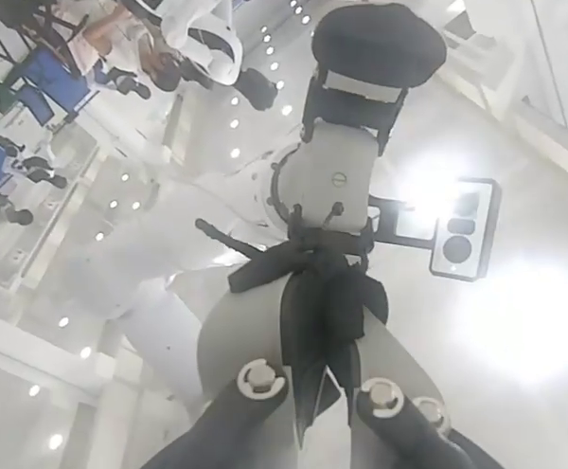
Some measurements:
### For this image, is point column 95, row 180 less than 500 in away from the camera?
Yes

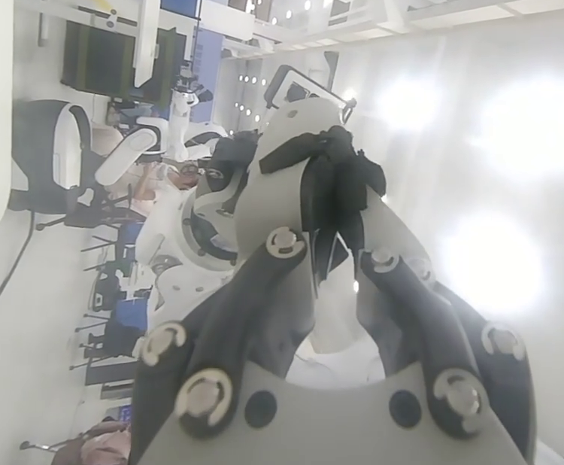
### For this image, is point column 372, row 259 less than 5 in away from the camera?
Yes

